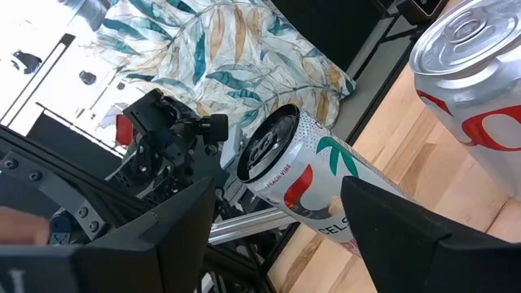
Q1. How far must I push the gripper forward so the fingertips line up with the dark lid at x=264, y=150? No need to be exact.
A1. About 4 cm

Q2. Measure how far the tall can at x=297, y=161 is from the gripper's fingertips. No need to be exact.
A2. About 3 cm

